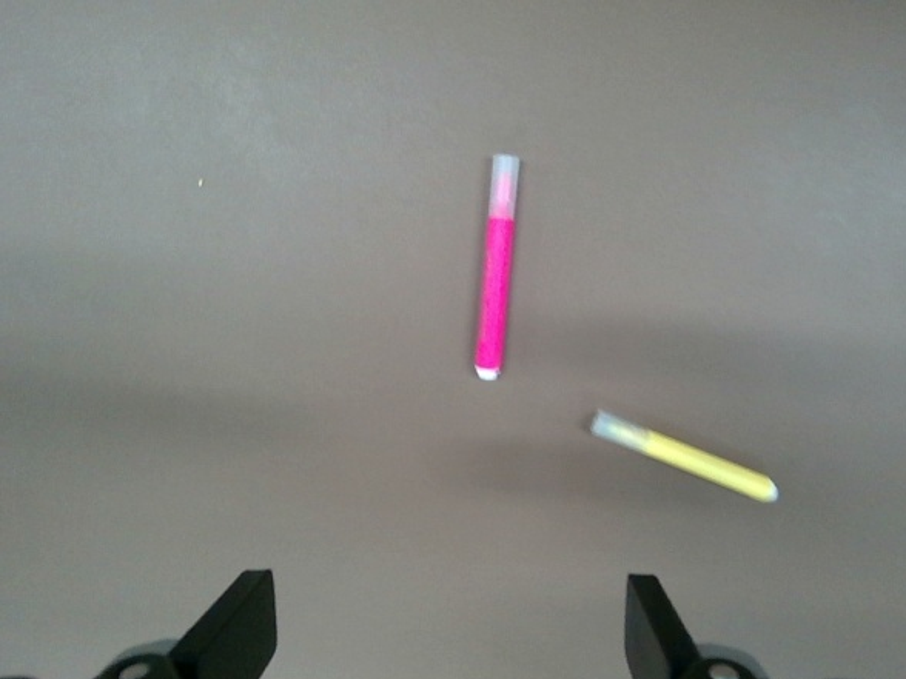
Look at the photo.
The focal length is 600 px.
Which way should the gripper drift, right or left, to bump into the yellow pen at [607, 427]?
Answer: Right.
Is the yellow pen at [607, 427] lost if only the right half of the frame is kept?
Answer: No.
